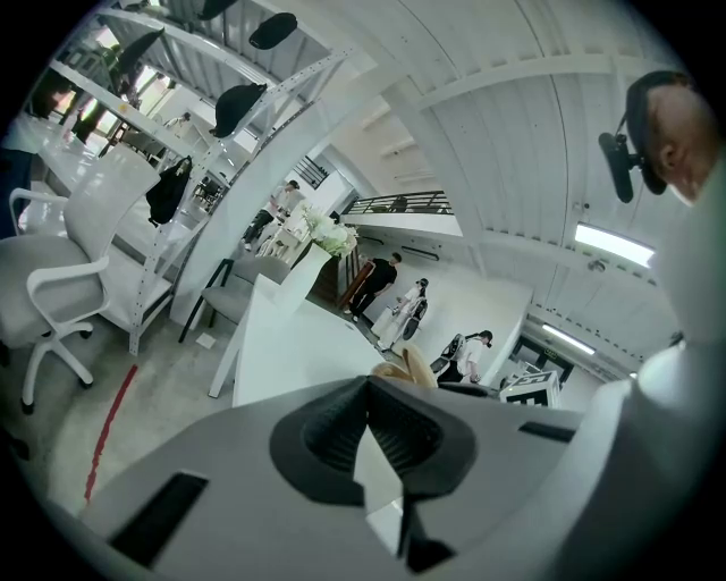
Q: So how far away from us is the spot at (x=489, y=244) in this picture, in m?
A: 2.44 m.
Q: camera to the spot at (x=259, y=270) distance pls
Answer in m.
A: 1.14 m.
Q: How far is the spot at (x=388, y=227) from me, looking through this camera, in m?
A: 3.97 m.
